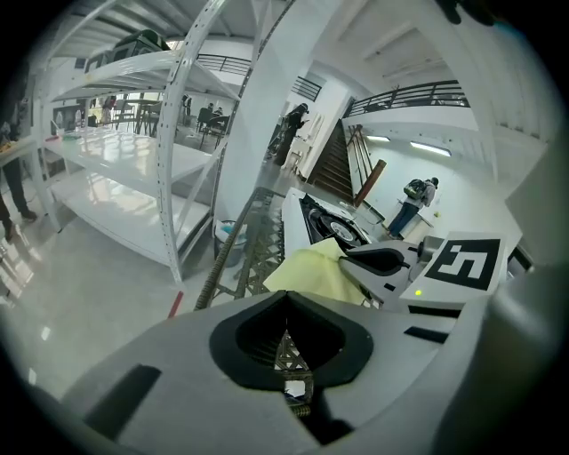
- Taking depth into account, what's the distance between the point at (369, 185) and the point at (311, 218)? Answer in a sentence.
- I get 3.26 m.
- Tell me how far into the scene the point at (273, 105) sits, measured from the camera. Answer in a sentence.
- The camera is 0.60 m from the point at (273, 105).
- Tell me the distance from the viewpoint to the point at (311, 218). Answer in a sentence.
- It's 0.31 m away.
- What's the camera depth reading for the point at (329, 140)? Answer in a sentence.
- The camera is 2.31 m from the point at (329, 140).
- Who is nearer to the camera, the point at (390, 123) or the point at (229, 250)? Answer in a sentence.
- Pretty sure it's the point at (229, 250).
